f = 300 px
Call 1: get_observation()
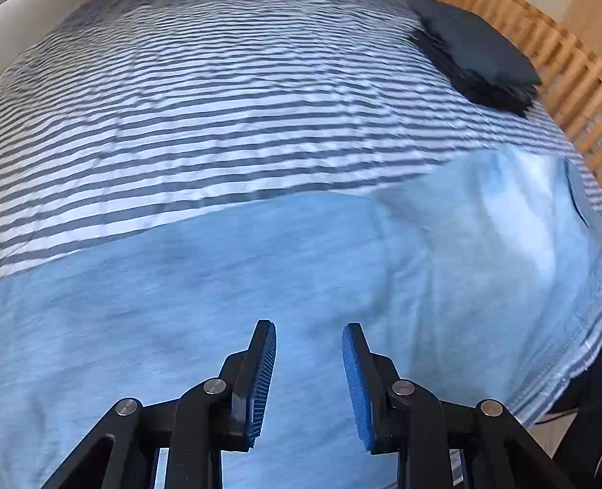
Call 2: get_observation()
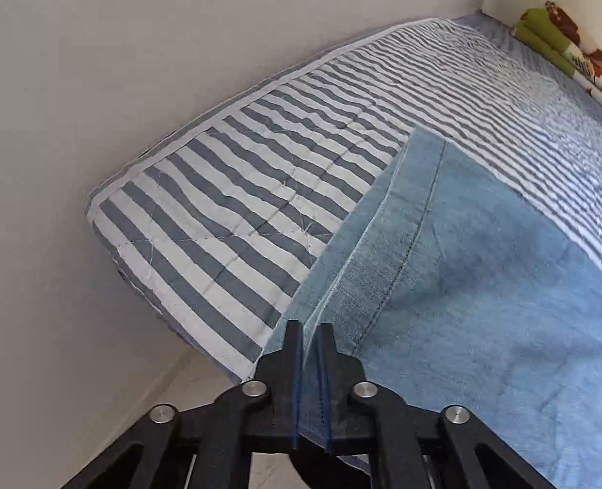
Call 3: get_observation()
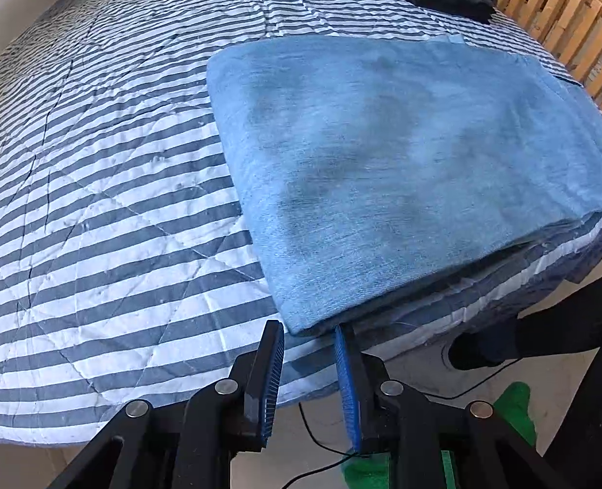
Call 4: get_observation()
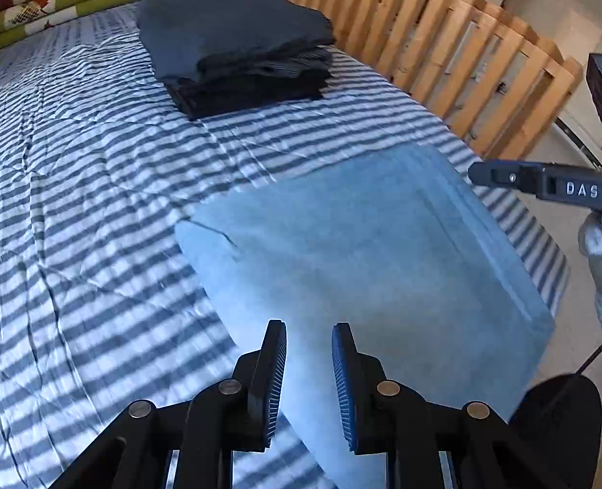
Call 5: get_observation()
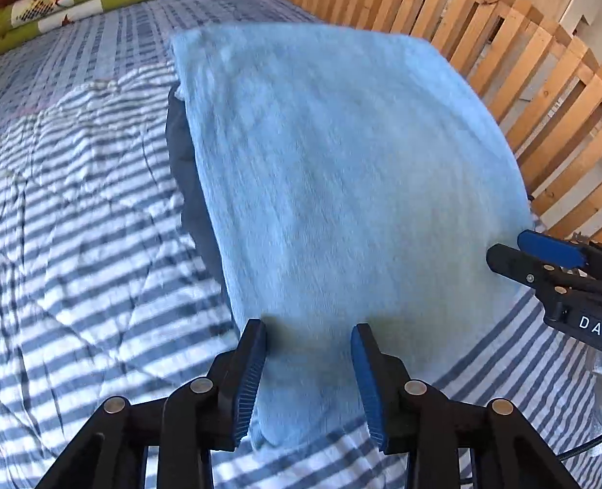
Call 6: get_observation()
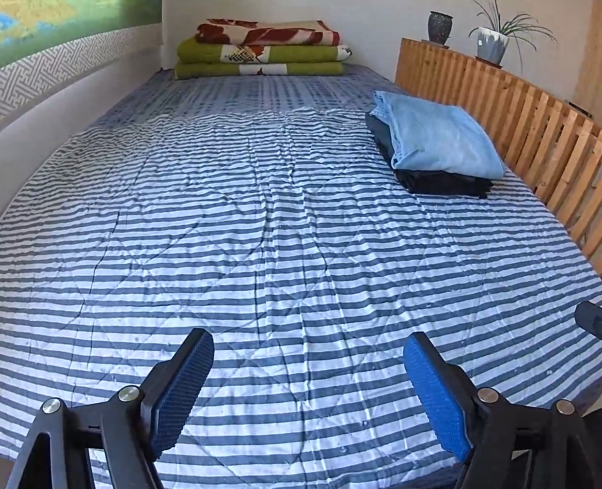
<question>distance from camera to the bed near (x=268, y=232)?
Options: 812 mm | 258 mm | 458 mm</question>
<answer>458 mm</answer>
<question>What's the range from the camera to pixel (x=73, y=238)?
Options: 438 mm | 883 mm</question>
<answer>438 mm</answer>
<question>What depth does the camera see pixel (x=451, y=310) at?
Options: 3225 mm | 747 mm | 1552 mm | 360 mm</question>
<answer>360 mm</answer>
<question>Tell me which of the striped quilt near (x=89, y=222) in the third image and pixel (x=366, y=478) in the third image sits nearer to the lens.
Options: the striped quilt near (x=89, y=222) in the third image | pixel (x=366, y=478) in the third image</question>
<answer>the striped quilt near (x=89, y=222) in the third image</answer>
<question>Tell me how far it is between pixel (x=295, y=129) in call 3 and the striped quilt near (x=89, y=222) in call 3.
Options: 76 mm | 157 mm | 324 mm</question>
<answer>157 mm</answer>
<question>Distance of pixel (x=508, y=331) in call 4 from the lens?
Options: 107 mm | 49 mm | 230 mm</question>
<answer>230 mm</answer>
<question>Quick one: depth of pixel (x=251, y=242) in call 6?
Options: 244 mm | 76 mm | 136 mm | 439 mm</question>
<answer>439 mm</answer>
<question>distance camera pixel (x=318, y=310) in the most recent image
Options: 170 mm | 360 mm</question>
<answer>360 mm</answer>
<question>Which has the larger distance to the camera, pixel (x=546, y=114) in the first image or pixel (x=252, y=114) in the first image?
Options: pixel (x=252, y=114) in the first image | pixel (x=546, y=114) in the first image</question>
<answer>pixel (x=546, y=114) in the first image</answer>
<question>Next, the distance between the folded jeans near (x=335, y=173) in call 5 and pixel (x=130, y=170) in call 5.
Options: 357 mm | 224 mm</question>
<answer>224 mm</answer>
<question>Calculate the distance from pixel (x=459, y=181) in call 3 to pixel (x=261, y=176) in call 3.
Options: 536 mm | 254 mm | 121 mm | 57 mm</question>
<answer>121 mm</answer>
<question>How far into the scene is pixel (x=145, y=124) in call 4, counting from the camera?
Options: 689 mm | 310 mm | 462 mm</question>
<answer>310 mm</answer>
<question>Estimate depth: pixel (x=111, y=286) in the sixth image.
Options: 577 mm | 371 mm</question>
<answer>371 mm</answer>
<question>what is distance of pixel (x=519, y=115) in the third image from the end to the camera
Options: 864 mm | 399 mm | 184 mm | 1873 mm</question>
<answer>399 mm</answer>
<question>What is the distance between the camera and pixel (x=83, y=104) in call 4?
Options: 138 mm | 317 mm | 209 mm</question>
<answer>317 mm</answer>
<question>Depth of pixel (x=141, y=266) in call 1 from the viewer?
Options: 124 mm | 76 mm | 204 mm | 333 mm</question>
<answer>204 mm</answer>
